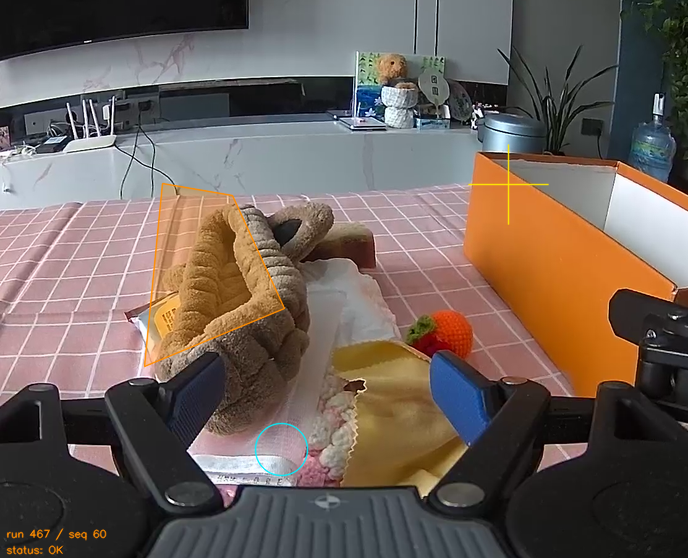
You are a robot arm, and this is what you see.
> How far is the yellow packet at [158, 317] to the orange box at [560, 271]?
approximately 30.5 centimeters
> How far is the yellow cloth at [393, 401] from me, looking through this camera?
approximately 24.0 centimeters
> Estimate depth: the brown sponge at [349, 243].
approximately 38.9 centimeters
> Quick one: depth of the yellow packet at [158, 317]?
approximately 32.9 centimeters
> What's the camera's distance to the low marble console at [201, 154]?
approximately 150.1 centimeters
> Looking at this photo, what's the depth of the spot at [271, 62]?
approximately 164.4 centimeters
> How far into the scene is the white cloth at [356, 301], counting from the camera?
approximately 33.2 centimeters
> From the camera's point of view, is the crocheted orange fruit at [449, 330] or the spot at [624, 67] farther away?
the spot at [624, 67]
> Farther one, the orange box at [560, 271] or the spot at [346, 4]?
the spot at [346, 4]
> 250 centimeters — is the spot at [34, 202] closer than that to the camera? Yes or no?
yes
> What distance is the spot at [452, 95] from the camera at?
approximately 183.0 centimeters
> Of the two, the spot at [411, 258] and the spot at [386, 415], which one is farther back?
the spot at [411, 258]
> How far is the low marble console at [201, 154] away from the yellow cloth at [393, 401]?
approximately 144.8 centimeters
